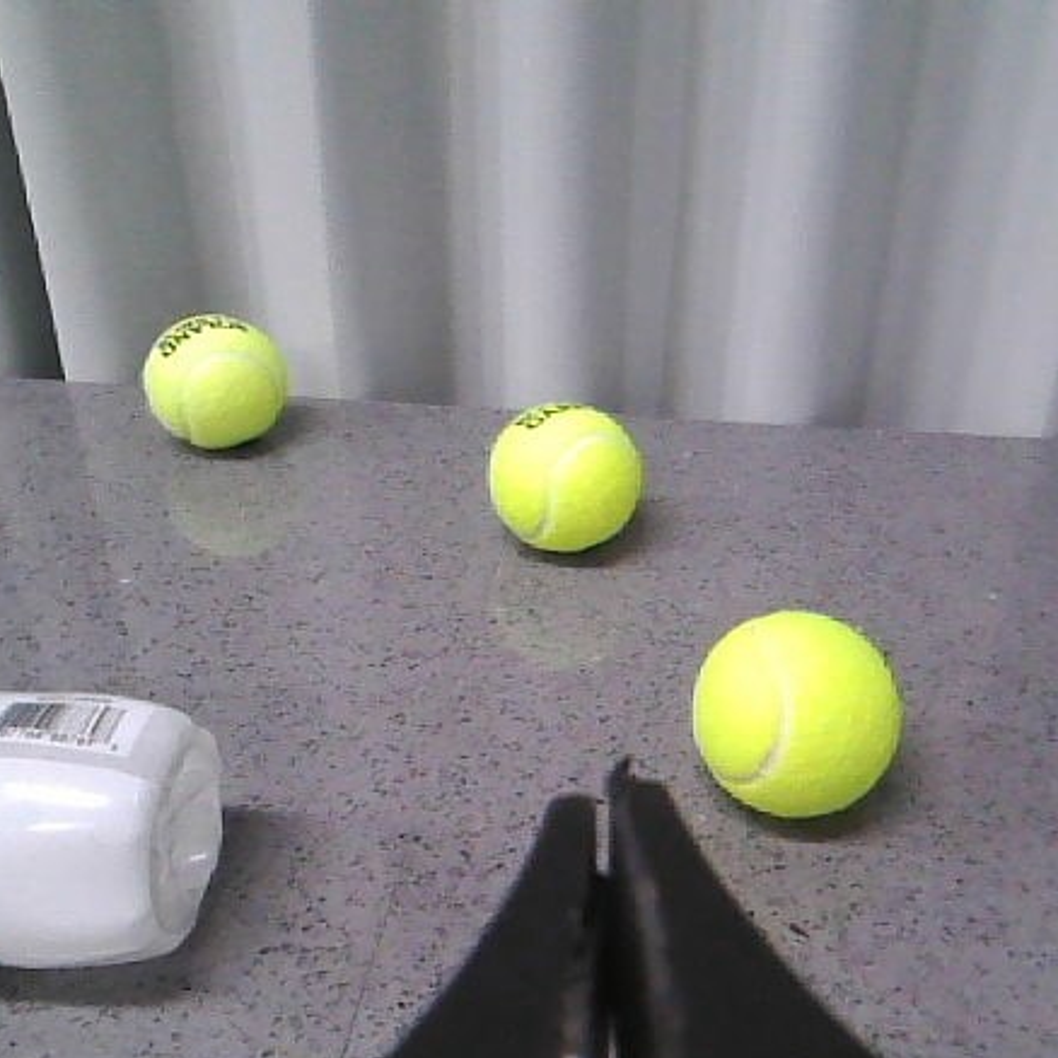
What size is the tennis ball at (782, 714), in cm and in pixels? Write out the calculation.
True span ~ 6.6 cm
Opposite edges: (694, 714), (902, 714)
Apparent span = 902 - 694 = 208 px
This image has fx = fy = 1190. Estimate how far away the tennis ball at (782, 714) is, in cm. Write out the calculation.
Distance from the camera = focal length * true span / apparent span = 1190 * 6.6 / 208 = 37.8 cm
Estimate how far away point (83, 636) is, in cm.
47.4
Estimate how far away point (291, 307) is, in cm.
66.3
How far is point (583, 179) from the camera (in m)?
0.61
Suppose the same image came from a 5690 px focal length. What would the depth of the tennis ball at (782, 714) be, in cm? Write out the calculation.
Distance from the camera = focal length * true span / apparent span = 5690 * 6.6 / 208 = 180.5 cm
